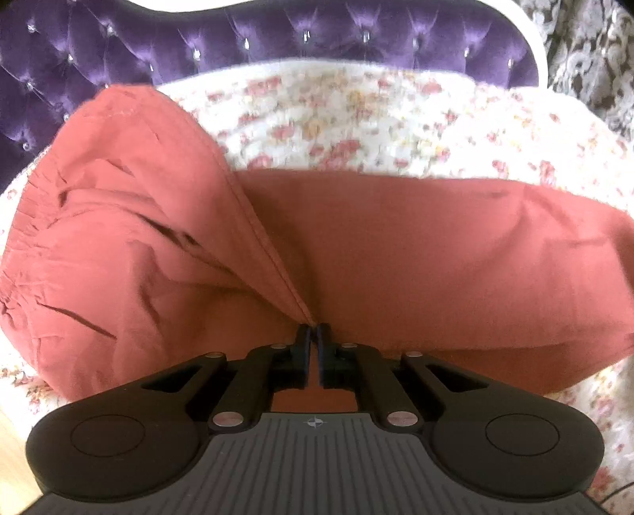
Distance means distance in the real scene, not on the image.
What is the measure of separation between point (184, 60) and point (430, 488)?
621mm

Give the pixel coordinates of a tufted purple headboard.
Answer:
(277, 35)

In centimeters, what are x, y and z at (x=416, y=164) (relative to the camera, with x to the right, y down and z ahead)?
(10.0, -10.0, 26.8)

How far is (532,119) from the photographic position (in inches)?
13.48

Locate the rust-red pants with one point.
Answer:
(396,246)

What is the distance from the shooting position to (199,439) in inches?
2.01

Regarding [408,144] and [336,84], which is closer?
[408,144]

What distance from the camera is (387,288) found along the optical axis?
157 millimetres

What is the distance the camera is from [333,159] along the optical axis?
0.27 m

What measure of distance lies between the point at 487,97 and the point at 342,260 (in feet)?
1.46

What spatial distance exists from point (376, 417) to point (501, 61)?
637 millimetres

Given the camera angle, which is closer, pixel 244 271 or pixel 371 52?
pixel 244 271

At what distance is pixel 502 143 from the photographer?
29.4 centimetres

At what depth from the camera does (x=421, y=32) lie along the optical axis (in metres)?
0.37

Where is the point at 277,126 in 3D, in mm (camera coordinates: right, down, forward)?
(-42, -157, 308)

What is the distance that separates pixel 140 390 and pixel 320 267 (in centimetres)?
11.7

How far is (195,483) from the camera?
39 mm

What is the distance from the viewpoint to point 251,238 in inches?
6.42

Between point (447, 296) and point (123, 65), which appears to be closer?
point (447, 296)
